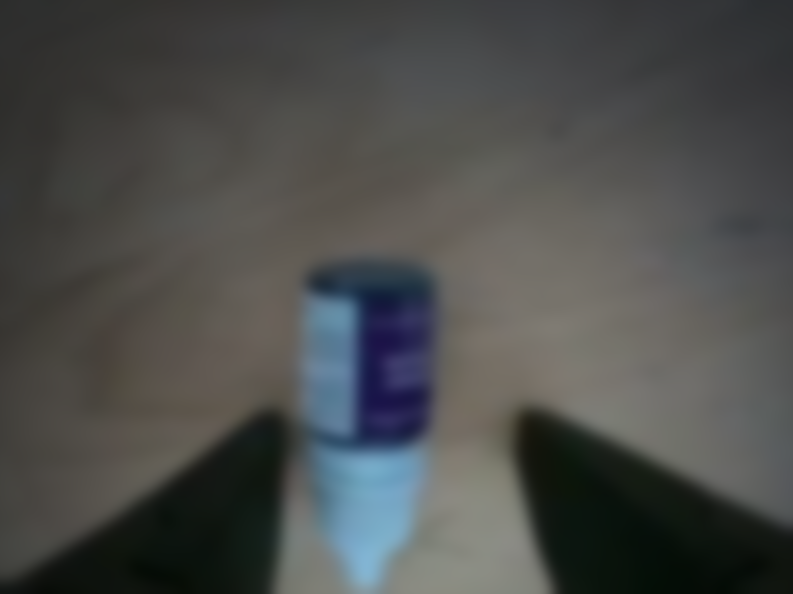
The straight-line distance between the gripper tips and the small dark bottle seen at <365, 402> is 1.5 cm.
